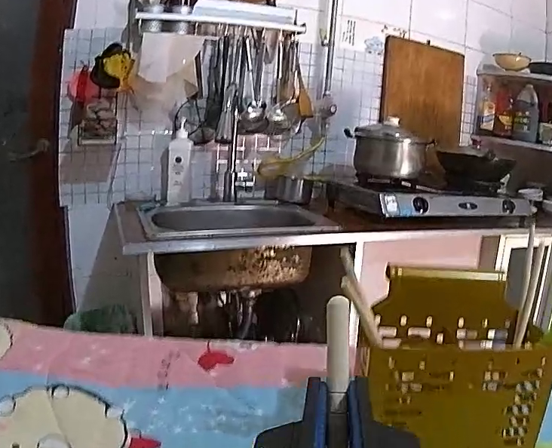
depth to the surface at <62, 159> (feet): 5
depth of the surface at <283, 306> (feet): 5
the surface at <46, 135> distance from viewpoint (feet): 5
